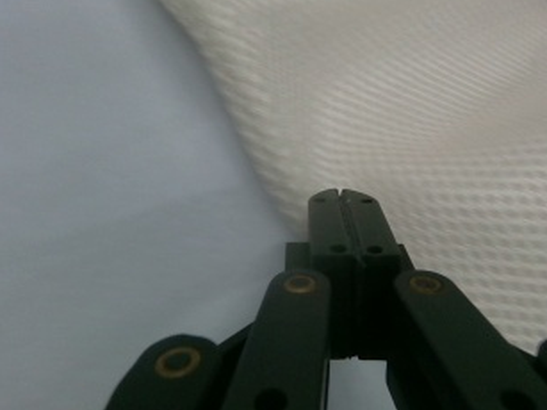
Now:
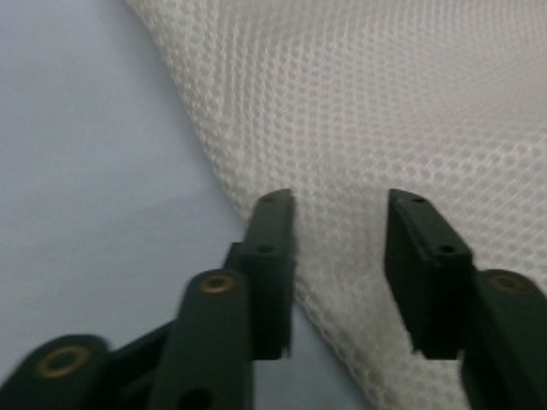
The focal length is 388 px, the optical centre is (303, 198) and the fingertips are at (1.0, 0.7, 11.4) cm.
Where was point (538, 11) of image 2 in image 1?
[545, 32]
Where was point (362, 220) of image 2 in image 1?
[406, 226]
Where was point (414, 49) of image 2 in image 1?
[437, 69]
